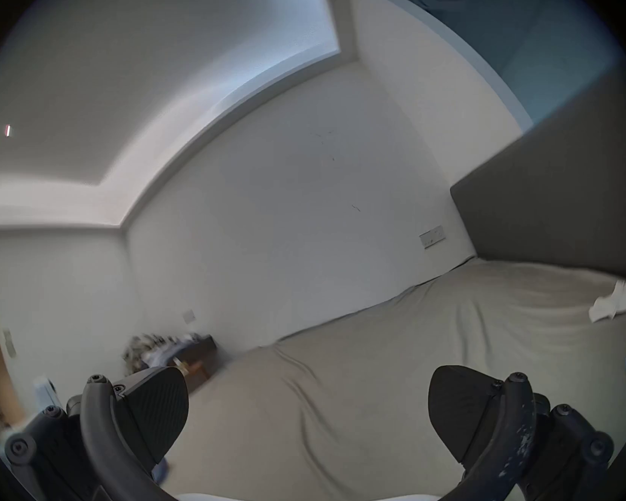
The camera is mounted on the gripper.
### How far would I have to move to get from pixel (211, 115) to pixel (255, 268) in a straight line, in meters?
about 1.483 m

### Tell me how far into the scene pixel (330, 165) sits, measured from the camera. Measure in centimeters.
about 145.8 cm

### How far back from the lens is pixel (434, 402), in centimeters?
about 7.3 cm

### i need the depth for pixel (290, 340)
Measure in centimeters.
about 144.5 cm

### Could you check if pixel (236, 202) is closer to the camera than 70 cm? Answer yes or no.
no

